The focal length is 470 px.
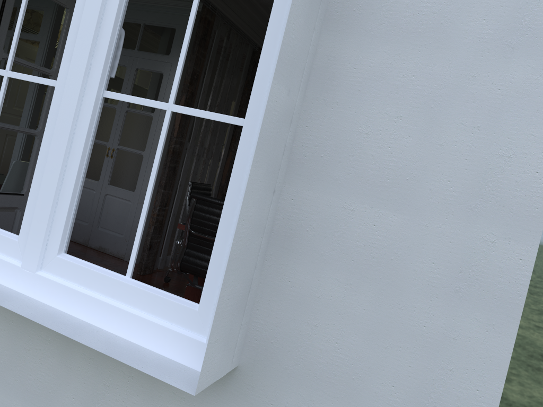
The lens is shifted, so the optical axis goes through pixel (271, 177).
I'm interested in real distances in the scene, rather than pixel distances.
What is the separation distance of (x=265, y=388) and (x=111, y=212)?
4.17 meters

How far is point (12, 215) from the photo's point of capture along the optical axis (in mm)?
3256

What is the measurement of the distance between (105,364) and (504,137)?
1440 mm

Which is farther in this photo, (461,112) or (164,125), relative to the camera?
(164,125)

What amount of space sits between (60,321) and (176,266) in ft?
6.53

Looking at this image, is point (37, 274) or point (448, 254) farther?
point (37, 274)

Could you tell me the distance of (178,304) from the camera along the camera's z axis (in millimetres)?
1385

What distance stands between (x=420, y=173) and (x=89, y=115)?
1.07 meters

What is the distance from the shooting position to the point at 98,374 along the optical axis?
161 centimetres

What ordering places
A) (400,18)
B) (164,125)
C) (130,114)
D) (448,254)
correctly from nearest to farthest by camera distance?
(448,254), (400,18), (164,125), (130,114)

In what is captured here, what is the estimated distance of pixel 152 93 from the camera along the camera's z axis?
5.12 meters

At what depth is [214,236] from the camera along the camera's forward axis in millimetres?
3311

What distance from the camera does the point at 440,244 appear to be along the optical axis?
1.26 metres

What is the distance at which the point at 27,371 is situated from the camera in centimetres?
172

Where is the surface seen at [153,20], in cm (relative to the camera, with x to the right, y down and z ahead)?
(-130, -173, 516)

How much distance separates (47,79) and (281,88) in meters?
0.93

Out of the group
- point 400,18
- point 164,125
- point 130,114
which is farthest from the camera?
point 130,114

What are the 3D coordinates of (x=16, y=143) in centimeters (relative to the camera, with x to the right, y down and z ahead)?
(-171, -23, 315)

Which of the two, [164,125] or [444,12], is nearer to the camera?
[444,12]

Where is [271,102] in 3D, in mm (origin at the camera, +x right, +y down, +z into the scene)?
(-1, -194, 1207)

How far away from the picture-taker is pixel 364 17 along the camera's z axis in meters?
1.38

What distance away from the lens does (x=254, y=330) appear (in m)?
1.42

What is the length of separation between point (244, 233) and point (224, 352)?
1.14 feet
